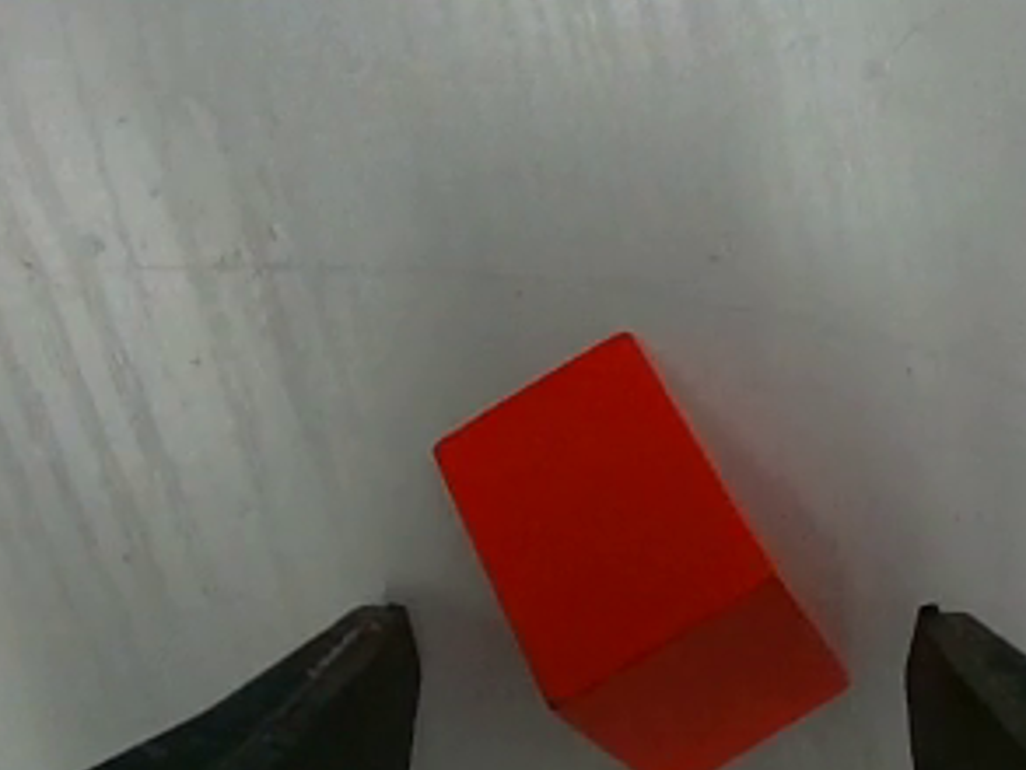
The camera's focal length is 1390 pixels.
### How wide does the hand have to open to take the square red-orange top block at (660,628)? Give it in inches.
Somewhere near 0.9 in.

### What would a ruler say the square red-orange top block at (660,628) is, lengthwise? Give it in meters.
Probably 0.046 m.

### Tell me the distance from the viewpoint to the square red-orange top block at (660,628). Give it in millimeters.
Somewhere near 128 mm.

